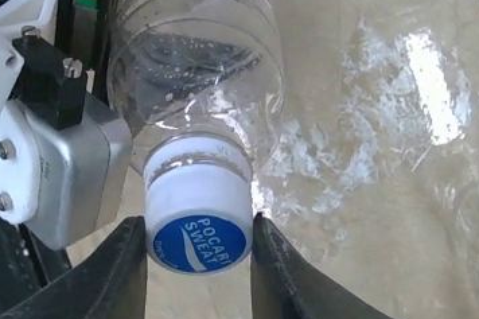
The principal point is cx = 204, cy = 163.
Prompt: camera frame (x right, y down, z forward): where is the labelled bottle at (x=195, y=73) relative to the fingertip point, in cm?
Response: (-0.2, -4.9, 3.3)

